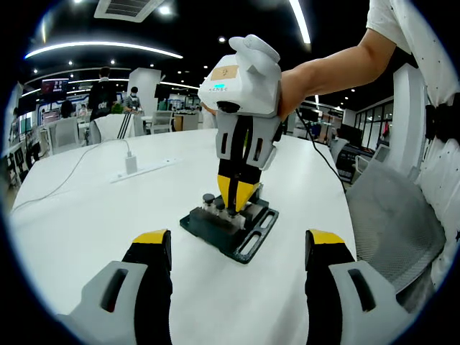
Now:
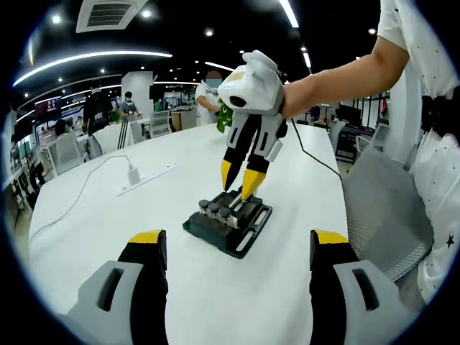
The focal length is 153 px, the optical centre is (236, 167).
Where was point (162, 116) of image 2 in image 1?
[165, 116]
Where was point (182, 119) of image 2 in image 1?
[183, 122]
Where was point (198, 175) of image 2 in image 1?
[199, 173]
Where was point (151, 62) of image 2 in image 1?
[160, 61]
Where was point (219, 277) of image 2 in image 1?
[220, 282]
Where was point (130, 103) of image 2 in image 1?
[135, 98]
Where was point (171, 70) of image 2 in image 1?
[179, 72]
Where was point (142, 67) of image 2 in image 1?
[151, 65]
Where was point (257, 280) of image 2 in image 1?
[264, 288]
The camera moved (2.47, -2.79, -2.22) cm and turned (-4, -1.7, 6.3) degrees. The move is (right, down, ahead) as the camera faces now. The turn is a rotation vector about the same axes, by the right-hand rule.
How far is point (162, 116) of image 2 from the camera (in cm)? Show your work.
In image 1: (165, 116)
Lens distortion: too large to triangulate
Estimated depth ≈ 286.8 cm
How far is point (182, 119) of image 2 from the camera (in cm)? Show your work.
In image 1: (183, 122)
Lens distortion: too large to triangulate
Estimated depth ≈ 459.0 cm
